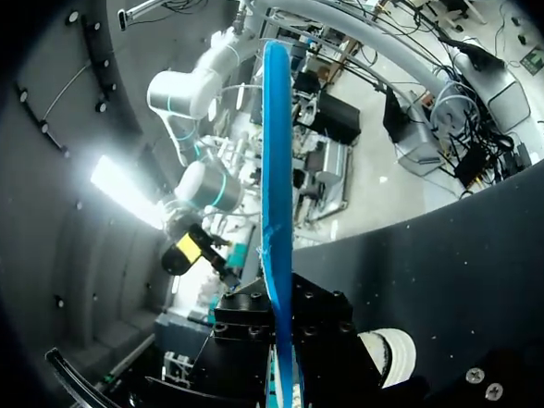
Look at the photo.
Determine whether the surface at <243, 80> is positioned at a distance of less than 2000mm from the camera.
no
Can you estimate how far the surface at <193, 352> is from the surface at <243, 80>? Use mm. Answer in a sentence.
The segment joining the surface at <243, 80> and the surface at <193, 352> has a length of 5884mm.
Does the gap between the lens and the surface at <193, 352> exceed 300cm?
no
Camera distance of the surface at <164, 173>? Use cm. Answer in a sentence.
The camera is separated from the surface at <164, 173> by 374.0cm.
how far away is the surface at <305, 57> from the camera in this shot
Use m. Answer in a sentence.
Measured from the camera, the surface at <305, 57> is 3.322m away.
